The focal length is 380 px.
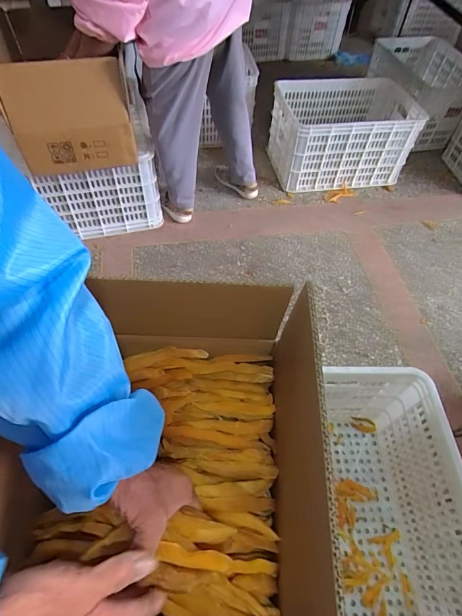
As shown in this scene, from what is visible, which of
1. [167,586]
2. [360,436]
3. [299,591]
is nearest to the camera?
[167,586]

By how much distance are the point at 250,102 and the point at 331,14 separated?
1035 millimetres

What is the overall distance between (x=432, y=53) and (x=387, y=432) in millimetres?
1904

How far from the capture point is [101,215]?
1.282 m

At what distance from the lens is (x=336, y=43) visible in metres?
2.264

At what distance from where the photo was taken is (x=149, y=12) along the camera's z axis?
838 mm

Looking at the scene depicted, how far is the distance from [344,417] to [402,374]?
0.260 m

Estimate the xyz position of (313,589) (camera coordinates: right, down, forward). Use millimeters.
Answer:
(91, 310, 415)

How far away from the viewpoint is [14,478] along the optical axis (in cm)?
39.9

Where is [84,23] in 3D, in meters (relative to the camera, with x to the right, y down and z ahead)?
(-0.325, -0.631, 0.833)

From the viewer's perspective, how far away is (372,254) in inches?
53.35

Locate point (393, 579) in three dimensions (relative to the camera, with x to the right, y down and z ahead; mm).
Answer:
(339, 569, 791)

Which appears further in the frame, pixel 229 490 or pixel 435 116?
pixel 435 116

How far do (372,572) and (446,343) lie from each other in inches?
26.73

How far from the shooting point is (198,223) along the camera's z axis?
1372 millimetres

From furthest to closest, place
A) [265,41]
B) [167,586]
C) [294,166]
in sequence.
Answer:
[265,41] > [294,166] > [167,586]

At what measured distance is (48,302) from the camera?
0.295 metres

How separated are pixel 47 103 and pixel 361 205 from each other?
3.711ft

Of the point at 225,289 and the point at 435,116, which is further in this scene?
the point at 435,116

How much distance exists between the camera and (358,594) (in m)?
0.775

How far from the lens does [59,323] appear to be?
0.947 ft

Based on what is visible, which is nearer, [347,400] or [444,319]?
[347,400]

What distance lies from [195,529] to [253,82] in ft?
5.332
